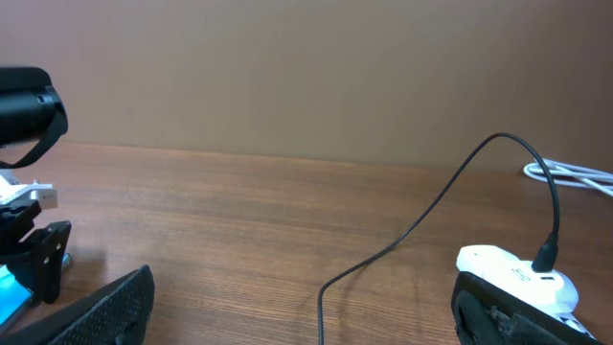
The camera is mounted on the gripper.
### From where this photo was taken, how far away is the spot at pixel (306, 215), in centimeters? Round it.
45 centimeters

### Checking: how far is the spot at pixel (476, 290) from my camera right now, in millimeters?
83 millimeters

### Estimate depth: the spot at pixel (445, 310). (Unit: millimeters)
301 millimeters

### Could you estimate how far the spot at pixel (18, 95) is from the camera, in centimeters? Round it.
26 centimeters

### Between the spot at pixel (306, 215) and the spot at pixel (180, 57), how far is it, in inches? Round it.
16 inches

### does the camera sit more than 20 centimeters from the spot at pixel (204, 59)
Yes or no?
yes

